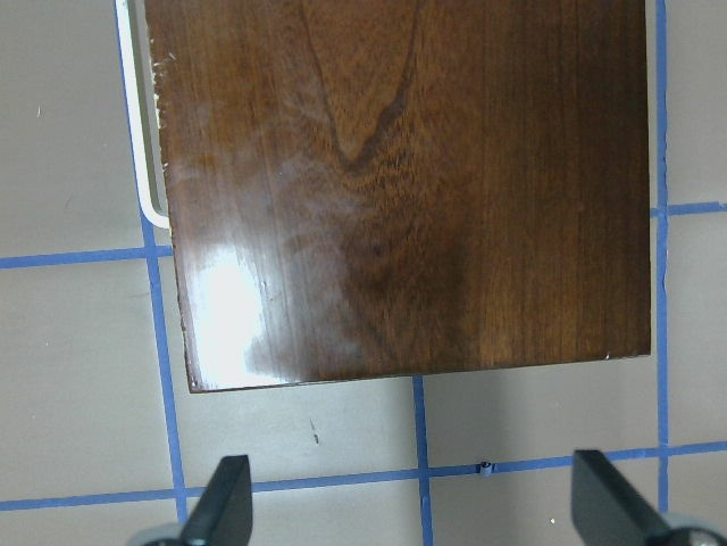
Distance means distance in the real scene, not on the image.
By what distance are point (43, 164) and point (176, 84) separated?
11.38 inches

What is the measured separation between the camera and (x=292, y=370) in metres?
0.288

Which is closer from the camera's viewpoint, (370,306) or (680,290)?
(370,306)

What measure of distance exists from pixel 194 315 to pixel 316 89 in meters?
0.135

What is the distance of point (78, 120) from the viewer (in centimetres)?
47.6

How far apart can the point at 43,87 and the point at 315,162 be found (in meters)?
0.347

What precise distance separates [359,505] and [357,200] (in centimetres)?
36.6

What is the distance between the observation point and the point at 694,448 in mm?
530

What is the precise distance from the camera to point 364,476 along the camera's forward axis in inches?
20.55

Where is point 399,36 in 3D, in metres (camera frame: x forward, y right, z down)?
(0.270, 0.017, -0.122)

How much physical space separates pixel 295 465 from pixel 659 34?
20.94 inches

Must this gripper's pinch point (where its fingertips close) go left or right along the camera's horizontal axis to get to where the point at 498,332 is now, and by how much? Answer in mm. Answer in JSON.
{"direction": "right", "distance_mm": 60}

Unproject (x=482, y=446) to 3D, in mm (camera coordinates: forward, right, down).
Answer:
(523, 115, 170)

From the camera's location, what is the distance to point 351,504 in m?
0.526

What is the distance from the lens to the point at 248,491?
14.3 cm

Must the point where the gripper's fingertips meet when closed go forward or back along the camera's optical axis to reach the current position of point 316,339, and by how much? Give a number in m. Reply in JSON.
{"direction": "forward", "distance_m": 0.127}

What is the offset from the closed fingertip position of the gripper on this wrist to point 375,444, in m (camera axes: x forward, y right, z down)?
(0.359, -0.004, 0.109)

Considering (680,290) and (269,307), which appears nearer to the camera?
(269,307)

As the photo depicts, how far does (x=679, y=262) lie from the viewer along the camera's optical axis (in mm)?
508

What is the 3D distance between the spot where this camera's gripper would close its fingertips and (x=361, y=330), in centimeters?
13.1

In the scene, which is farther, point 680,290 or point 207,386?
point 680,290

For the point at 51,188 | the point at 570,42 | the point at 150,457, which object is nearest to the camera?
the point at 570,42

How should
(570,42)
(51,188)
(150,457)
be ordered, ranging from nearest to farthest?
(570,42)
(51,188)
(150,457)

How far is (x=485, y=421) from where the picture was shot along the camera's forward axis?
520 mm

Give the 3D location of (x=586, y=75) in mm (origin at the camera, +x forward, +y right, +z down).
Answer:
(274, 115, -104)

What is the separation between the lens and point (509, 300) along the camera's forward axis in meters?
0.287

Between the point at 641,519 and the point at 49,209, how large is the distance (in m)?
0.524
